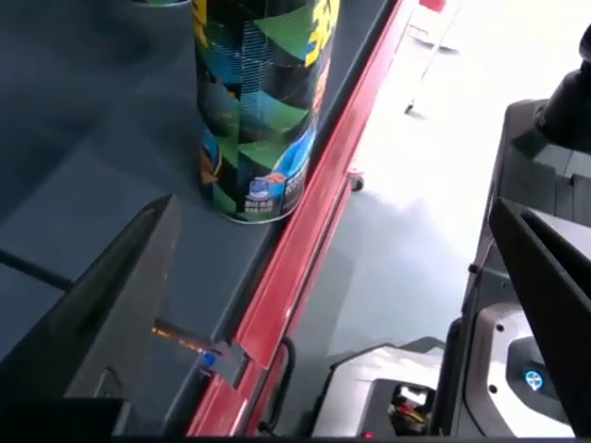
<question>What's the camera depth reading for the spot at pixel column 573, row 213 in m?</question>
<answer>Around 0.445 m</answer>
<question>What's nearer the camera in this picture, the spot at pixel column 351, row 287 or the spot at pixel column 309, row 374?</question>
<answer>The spot at pixel column 309, row 374</answer>
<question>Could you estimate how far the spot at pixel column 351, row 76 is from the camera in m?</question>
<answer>Around 0.351 m</answer>
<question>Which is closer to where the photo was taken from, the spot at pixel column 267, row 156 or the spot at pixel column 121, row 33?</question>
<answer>The spot at pixel column 267, row 156</answer>
